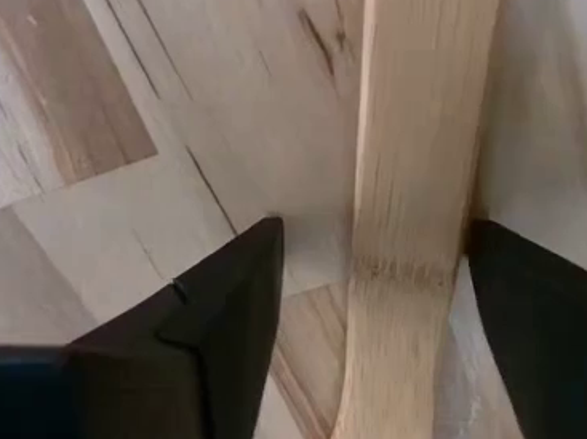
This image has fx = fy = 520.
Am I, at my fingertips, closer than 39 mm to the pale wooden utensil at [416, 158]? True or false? True
